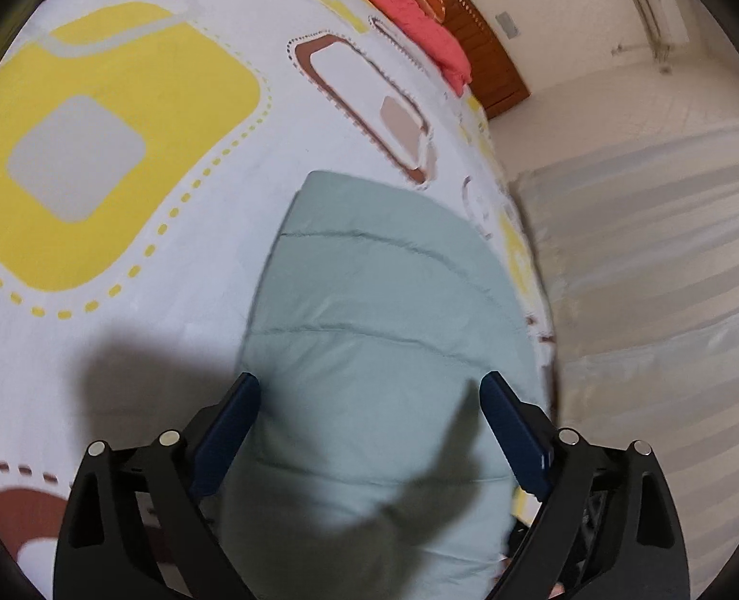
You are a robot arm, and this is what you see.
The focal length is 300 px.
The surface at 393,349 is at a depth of 0.114 meters.
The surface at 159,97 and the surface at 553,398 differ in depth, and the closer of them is the surface at 159,97.
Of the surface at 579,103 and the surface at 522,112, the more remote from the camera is the surface at 522,112.
